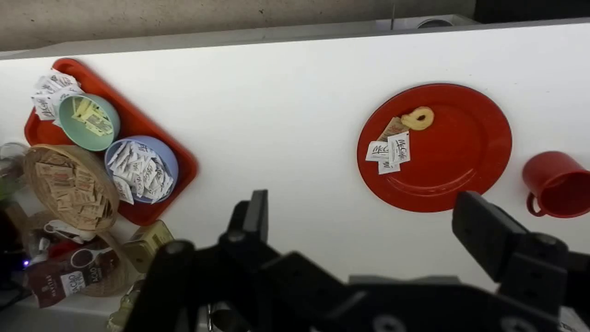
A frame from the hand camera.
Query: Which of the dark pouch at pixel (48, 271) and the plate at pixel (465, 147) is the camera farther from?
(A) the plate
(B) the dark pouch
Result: B
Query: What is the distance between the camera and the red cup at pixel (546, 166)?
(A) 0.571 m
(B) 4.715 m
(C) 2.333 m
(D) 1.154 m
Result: A
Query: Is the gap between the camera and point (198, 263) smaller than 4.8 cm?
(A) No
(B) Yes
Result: A
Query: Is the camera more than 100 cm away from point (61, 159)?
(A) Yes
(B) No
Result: B
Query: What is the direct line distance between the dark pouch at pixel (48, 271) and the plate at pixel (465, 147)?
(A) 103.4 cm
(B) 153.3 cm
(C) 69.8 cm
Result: A
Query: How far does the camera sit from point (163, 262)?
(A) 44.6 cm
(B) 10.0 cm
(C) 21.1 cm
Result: B
